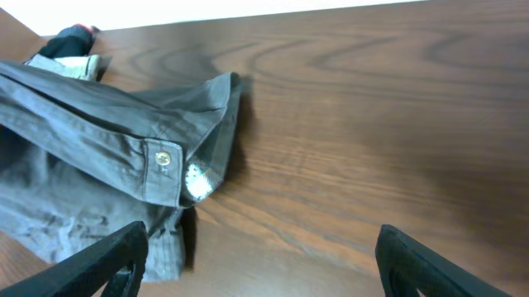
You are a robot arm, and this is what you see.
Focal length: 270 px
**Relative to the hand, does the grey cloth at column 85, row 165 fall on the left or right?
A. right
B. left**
B.

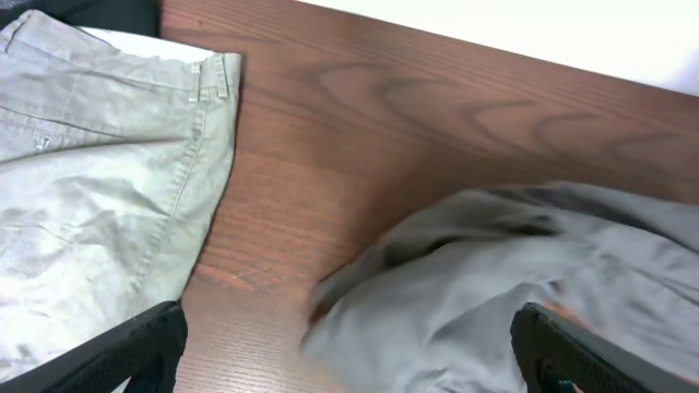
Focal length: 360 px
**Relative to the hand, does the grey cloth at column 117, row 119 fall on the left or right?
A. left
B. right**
A.

